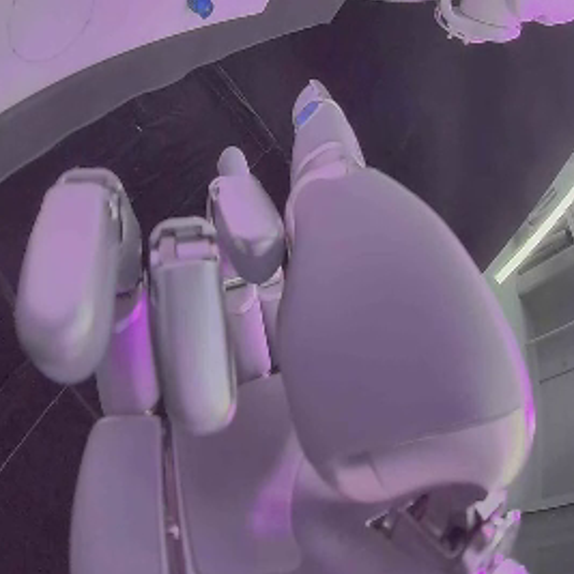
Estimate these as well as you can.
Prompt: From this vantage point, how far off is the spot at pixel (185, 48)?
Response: around 280 mm

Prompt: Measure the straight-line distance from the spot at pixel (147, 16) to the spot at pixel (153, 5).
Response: around 10 mm

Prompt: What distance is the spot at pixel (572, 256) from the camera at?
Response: around 1904 mm

